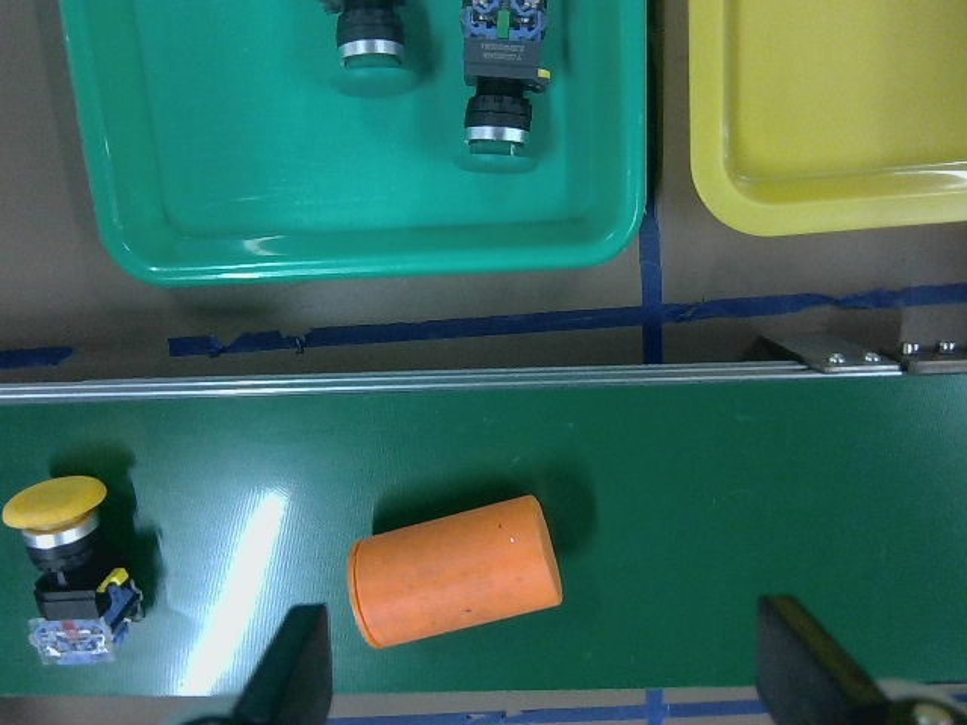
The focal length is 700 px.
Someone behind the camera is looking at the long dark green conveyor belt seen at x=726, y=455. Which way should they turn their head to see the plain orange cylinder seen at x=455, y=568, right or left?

Left.

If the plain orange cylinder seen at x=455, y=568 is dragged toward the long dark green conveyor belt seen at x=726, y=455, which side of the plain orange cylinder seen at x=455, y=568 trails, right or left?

Left.

